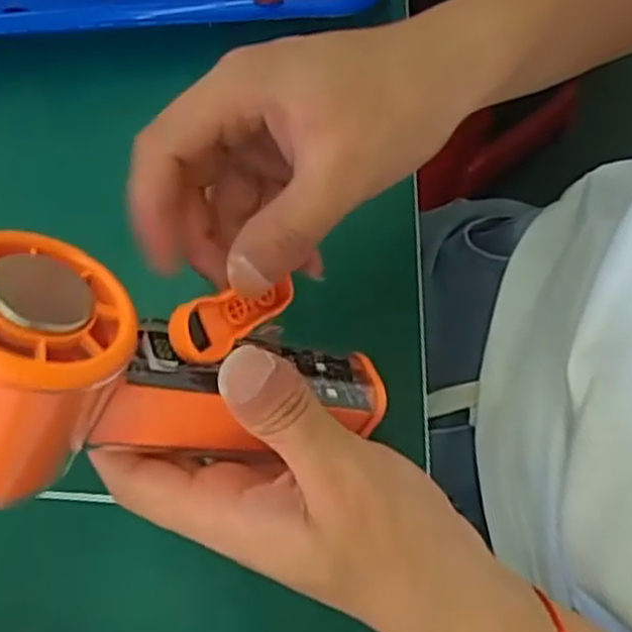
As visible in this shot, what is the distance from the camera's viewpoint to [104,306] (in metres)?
0.201

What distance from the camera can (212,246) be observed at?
0.782 feet

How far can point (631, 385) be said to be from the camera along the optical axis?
0.290m

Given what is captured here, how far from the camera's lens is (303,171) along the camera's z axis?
218 millimetres

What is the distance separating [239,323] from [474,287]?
0.217 meters

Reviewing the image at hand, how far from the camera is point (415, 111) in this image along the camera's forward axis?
8.89 inches

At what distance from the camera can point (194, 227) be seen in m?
0.232

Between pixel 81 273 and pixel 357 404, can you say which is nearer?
pixel 81 273

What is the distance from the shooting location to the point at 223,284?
24.1 cm

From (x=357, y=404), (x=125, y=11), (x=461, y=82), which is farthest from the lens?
(x=125, y=11)

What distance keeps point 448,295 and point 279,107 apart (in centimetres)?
23.6

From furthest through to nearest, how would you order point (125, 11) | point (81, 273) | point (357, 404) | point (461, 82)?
1. point (125, 11)
2. point (357, 404)
3. point (461, 82)
4. point (81, 273)

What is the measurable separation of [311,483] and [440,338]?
8.38 inches

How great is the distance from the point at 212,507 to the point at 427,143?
0.131 metres

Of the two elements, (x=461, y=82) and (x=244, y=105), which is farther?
(x=461, y=82)

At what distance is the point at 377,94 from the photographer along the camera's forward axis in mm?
217

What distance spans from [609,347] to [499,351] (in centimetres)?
8.6

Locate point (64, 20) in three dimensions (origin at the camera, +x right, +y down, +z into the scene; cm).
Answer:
(-12.8, -15.0, 33.9)

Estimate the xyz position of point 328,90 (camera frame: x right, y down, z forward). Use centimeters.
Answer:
(0.4, -6.8, 21.1)

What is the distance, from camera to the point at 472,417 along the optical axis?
38.1 centimetres

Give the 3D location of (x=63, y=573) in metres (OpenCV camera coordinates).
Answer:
(-0.101, 0.101, 0.290)

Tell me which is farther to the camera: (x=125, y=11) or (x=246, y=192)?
(x=125, y=11)

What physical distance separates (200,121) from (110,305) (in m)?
0.061
